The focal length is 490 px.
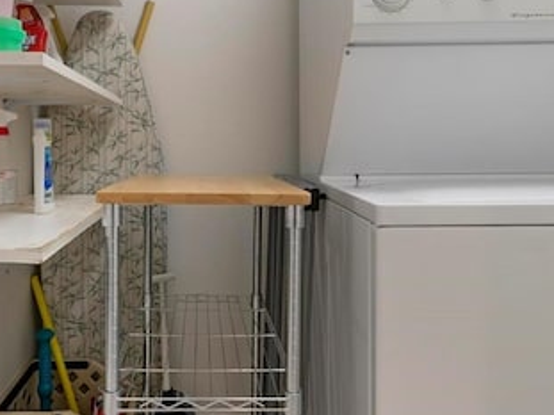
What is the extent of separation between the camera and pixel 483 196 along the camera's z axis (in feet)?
3.71

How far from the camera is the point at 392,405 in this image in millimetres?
1003

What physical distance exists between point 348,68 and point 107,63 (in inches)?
40.5

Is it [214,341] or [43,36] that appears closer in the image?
[43,36]

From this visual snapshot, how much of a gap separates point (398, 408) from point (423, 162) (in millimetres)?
693

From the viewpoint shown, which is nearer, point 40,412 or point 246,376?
point 40,412

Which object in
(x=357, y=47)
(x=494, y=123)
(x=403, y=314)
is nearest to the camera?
(x=403, y=314)

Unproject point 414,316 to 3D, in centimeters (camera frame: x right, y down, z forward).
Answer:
(24, 19, 99)

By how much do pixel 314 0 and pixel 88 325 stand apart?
56.8 inches

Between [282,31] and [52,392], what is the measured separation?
5.33 ft

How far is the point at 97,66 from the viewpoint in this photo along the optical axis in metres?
1.78

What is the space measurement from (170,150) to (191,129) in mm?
124

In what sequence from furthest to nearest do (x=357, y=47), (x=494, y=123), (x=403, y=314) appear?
(x=494, y=123) > (x=357, y=47) > (x=403, y=314)

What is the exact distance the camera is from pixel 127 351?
74.6 inches

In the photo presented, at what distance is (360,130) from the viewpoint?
1380mm

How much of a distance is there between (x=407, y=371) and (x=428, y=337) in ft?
0.24

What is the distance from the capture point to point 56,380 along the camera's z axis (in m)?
1.81

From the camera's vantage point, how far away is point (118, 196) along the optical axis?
1.00 m

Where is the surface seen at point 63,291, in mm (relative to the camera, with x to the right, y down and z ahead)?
(-832, 320, 1854)

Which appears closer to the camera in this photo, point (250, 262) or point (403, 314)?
point (403, 314)

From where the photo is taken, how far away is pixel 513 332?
3.32ft

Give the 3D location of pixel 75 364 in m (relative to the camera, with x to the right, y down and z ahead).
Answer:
(-0.77, 0.58, 1.85)

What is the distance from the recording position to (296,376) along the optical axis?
1223mm
